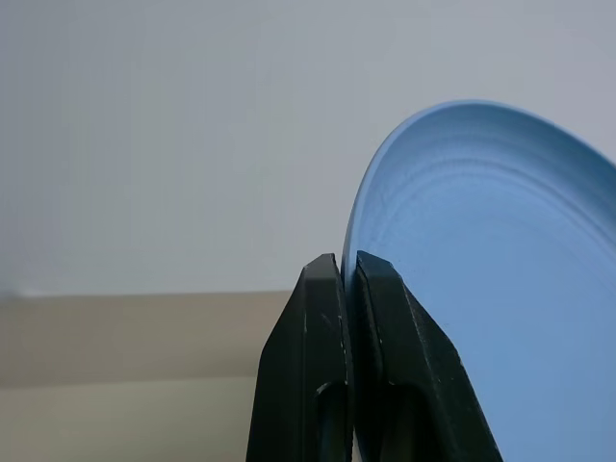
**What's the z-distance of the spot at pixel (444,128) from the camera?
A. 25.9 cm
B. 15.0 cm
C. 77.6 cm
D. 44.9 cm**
B

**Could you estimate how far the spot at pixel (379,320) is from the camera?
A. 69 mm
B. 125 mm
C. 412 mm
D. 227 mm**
A

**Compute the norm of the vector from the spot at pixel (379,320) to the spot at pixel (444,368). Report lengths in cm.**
1.3 cm.

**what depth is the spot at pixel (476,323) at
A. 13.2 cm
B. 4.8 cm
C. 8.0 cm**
A

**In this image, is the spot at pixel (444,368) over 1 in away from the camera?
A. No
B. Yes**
B

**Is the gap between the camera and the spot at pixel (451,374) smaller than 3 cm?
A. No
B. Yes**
A

